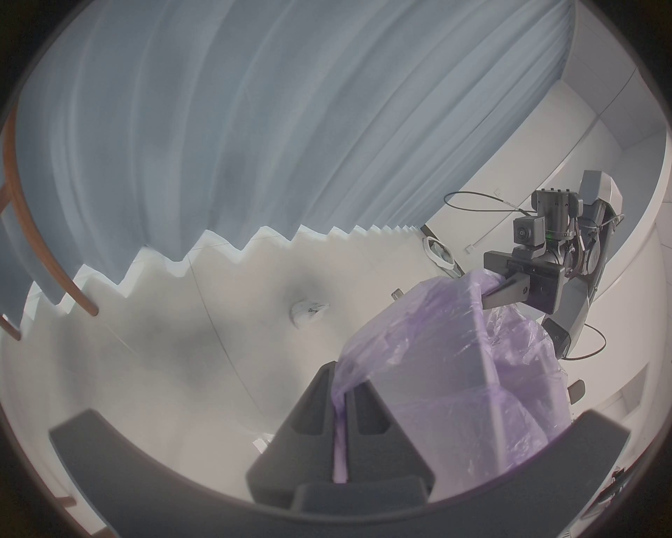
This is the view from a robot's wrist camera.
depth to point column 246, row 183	0.392 metres
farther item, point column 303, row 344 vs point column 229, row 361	Point column 303, row 344
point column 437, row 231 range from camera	2.016 metres
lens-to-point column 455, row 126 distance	0.647 metres
